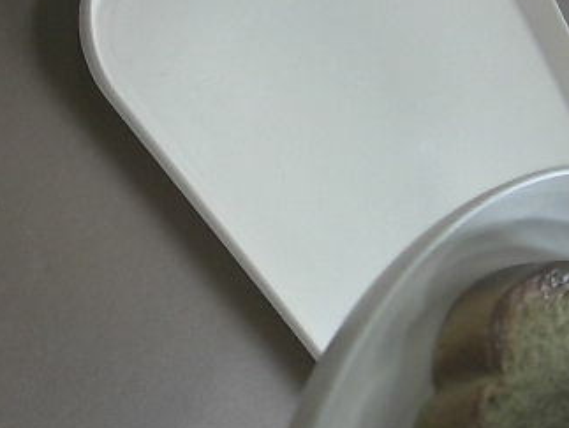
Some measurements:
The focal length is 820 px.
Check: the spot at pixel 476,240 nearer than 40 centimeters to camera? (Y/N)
Y
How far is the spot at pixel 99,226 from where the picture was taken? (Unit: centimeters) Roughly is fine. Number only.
26
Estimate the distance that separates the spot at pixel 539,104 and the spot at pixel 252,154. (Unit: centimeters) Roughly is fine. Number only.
19
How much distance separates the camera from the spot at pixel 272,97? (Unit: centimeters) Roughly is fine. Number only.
31
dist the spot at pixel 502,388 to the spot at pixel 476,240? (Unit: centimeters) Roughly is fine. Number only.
4
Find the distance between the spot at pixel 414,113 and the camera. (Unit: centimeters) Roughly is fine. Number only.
36
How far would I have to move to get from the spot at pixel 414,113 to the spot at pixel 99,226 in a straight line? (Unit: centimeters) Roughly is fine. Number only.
16
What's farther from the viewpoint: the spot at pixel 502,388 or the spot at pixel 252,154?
spot at pixel 252,154
